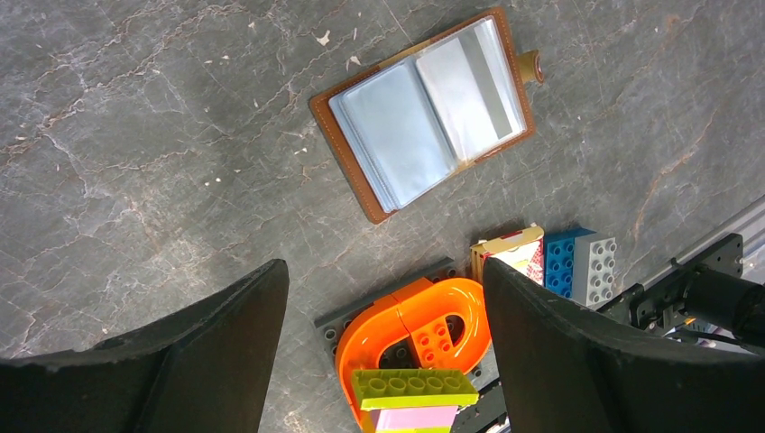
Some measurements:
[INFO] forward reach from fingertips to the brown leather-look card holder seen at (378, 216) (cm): 11.2
